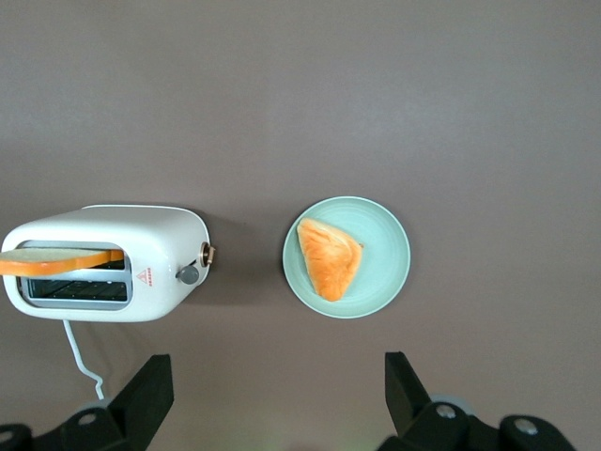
Prompt: what's the side-to-side gap from the fingers to the toaster @ (161,244)
Answer in centimetres. No need to be exact. Format: JSON Count right as positive.
Response: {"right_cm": -17}

Prompt: tcp to the toaster @ (161,244) along the approach axis, how far
Answer in centimetres. No need to be exact. Format: JSON
Response: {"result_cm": 29}

